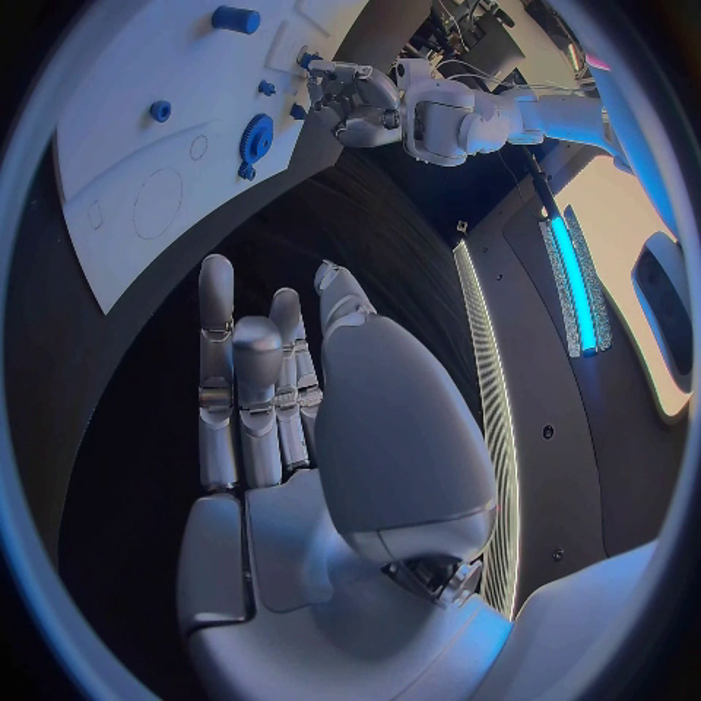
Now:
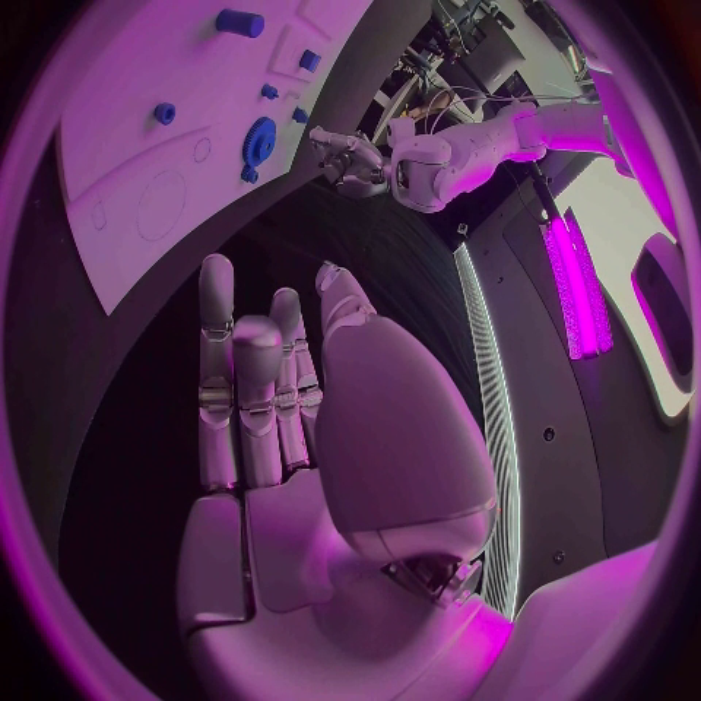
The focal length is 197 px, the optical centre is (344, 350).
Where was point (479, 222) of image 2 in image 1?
[479, 220]
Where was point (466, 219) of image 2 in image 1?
[465, 217]
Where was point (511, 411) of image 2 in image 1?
[510, 409]
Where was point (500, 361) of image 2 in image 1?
[499, 361]
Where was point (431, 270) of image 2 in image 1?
[430, 269]
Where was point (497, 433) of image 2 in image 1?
[496, 432]
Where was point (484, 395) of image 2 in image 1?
[483, 393]
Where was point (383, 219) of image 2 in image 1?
[382, 217]
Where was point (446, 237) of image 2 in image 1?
[445, 234]
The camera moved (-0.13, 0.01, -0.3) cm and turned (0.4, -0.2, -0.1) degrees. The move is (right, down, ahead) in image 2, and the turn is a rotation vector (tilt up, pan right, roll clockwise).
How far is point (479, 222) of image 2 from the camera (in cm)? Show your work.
Match in image 1: (479, 220)
Lens distortion: too large to triangulate
Depth ≈ 229.4 cm
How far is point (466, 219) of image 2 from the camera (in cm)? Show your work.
Match in image 1: (465, 217)
Lens distortion: too large to triangulate
Depth ≈ 231.5 cm
